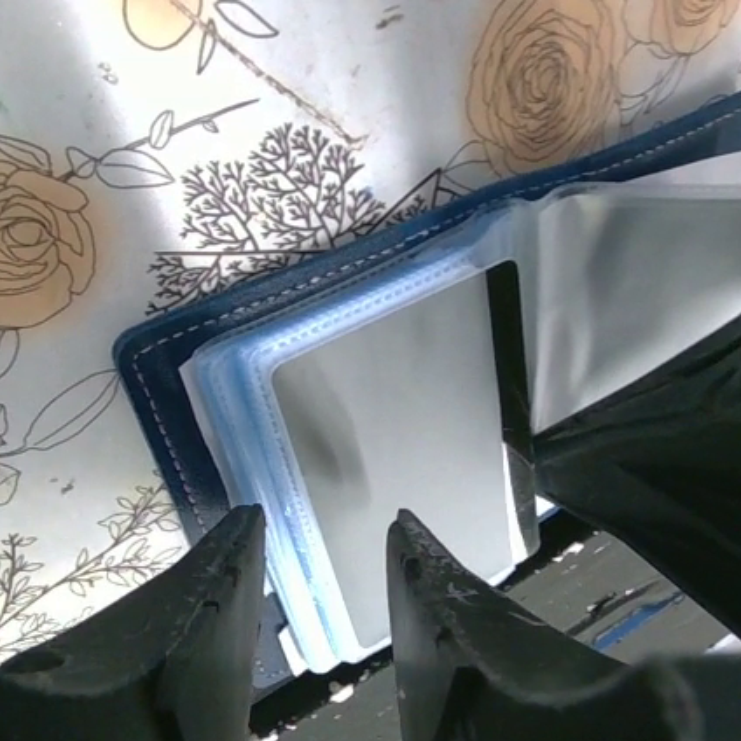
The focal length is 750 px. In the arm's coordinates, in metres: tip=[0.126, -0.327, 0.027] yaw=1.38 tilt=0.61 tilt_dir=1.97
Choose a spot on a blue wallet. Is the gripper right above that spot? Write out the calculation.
Blue wallet: pixel (733, 126)
Going straight down, the gripper lands at: (304, 503)
Offset right in the image ≈ 0.118 m
Offset up in the image ≈ 0.063 m
Image right, in the arm's axes = (cos(yaw), sin(yaw)) = (cos(1.38), sin(1.38)) = (0.190, 0.982)
Image up, in the arm's axes = (-sin(yaw), cos(yaw)) = (-0.982, 0.190)
Move = offset right · image right + offset up · image up = 0.118 · (0.190, 0.982) + 0.063 · (-0.982, 0.190) = (-0.039, 0.128) m
New position = tip + move = (0.126, -0.327) + (-0.039, 0.128) = (0.087, -0.199) m
Length of the move = √((-0.039)² + 0.128²) = 0.134 m
Lined up (within 0.02 m)? 0.134 ≥ 0.02, so no
